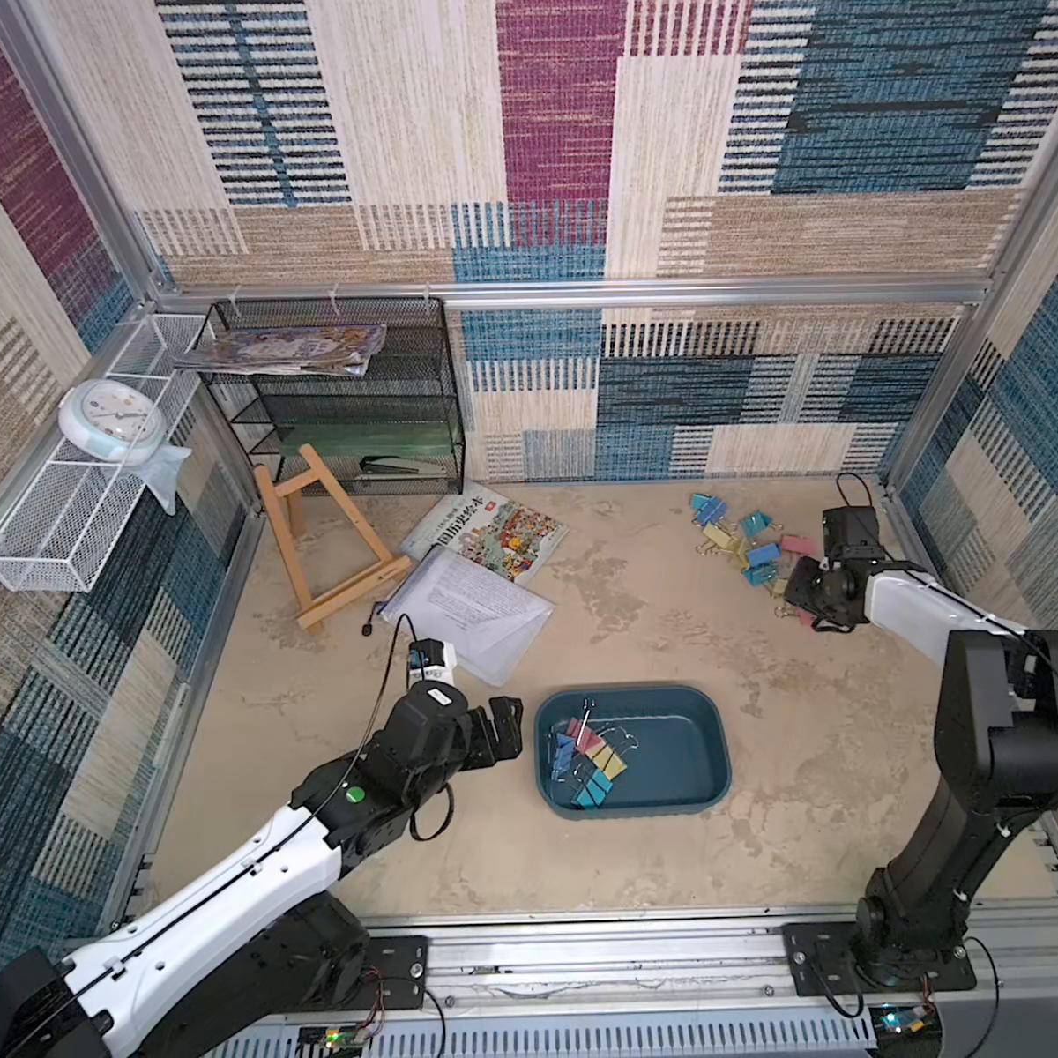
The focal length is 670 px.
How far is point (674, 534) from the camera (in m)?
1.153
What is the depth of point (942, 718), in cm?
54.9
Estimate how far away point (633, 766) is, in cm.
89.1
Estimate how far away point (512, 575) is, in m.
1.096
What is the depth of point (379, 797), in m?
0.579
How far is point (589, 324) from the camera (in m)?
1.019
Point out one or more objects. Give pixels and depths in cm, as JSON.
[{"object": "teal plastic storage box", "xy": [687, 772], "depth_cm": 89.3}, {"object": "magazine on shelf top", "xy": [331, 350], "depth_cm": 88.7}, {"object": "colourful picture book", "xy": [513, 538], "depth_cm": 113.9}, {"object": "black wire shelf rack", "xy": [400, 416], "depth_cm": 113.9}, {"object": "yellow binder clip pile", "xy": [718, 536], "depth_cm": 114.0}, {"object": "teal binder clip pile", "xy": [757, 521], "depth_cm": 111.2}]
